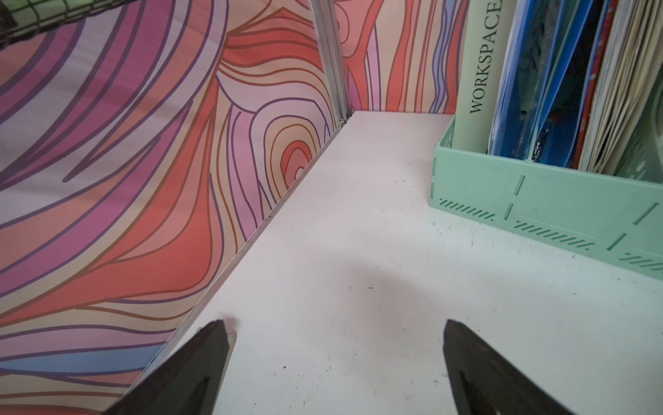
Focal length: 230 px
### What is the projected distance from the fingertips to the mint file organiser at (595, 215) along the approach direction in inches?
~4.2 in

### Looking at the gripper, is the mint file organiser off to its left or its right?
right

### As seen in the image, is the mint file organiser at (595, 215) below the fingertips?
no

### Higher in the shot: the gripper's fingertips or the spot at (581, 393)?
the gripper's fingertips

